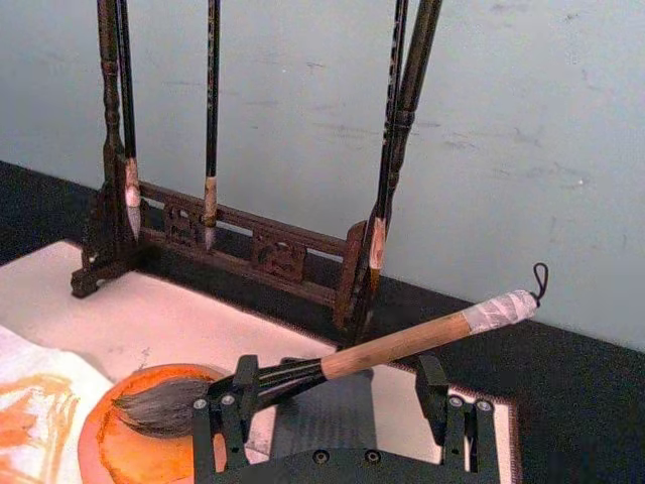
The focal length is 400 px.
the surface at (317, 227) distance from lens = 0.497 meters
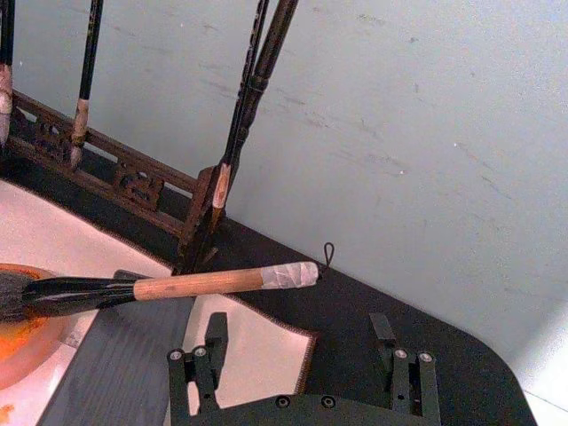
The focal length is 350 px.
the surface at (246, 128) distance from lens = 0.275 meters
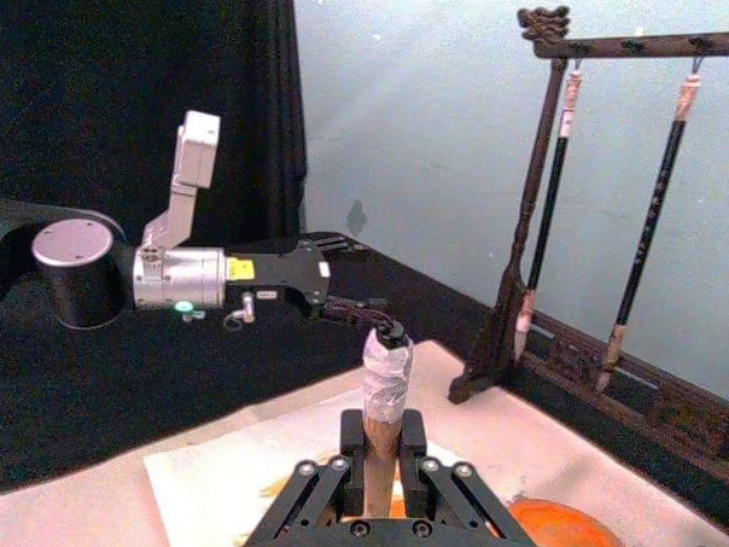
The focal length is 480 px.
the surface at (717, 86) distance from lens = 0.436 meters
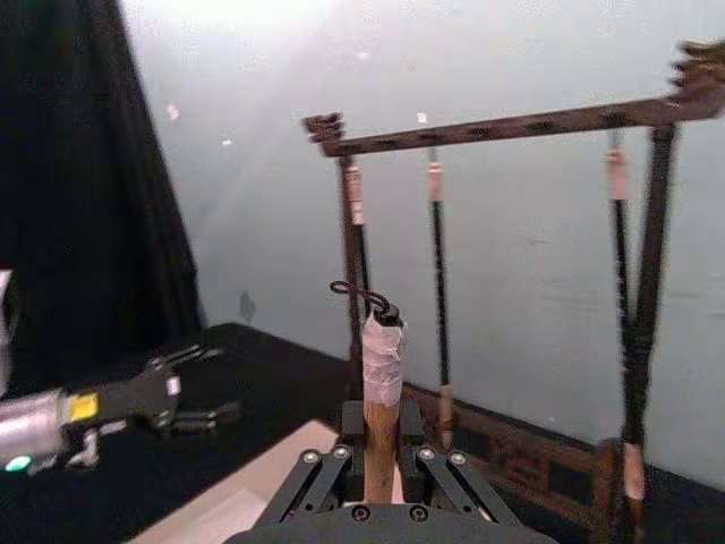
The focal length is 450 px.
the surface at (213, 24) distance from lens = 0.745 meters
